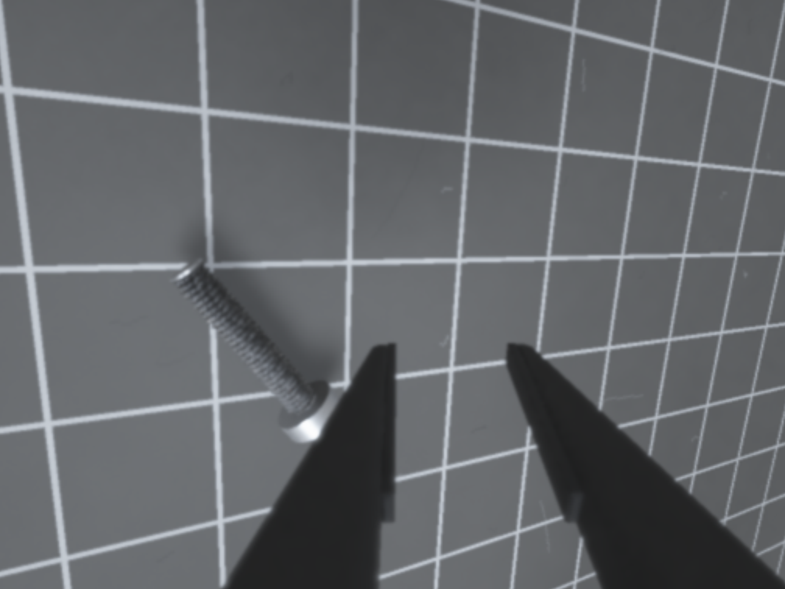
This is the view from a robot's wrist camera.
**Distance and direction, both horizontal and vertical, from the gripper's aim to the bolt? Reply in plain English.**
Translate 41mm left and 7mm down.

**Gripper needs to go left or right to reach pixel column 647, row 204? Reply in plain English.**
I'd say right.

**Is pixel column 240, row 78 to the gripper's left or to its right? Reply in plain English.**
The answer is left.

